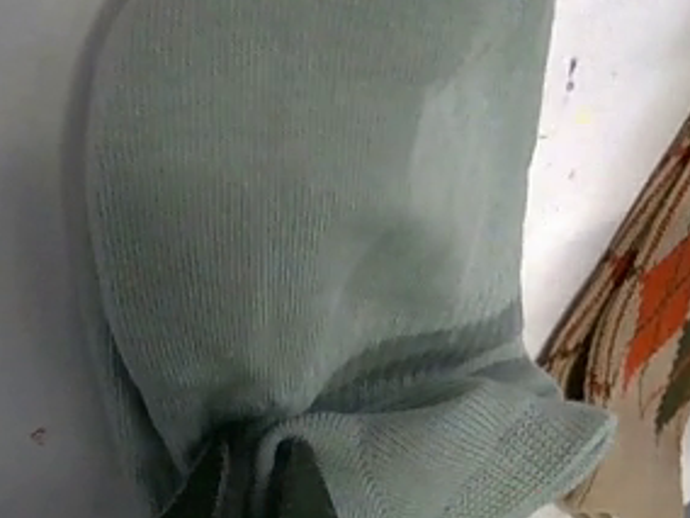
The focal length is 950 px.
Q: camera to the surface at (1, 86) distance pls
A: 10.5 cm
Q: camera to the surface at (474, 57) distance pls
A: 14.0 cm
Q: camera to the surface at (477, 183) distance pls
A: 15.4 cm
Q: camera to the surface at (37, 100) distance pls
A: 10.8 cm
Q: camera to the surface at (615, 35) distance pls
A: 18.7 cm
